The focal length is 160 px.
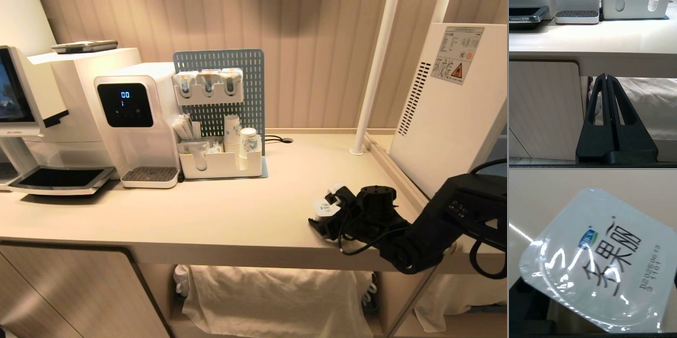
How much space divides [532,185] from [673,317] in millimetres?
191

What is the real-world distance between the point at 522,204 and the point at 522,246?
46 millimetres

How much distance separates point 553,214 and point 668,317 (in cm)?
14.4

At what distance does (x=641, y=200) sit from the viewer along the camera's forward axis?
189 mm

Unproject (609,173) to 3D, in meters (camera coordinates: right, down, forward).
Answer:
(0.021, -0.103, 0.200)

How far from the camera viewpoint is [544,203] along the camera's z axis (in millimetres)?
163

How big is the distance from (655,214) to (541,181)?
13.6 cm

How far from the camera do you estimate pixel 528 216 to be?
154 mm

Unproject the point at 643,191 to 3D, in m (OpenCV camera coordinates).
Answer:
(0.065, -0.080, 0.196)

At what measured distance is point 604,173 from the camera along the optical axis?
0.648ft

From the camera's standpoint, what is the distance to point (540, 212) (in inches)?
6.22

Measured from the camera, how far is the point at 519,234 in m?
0.145

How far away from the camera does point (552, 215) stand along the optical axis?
158 mm

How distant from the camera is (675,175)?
22.2 cm

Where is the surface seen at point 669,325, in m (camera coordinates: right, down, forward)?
(0.066, 0.061, 0.130)

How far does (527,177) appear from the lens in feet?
0.569
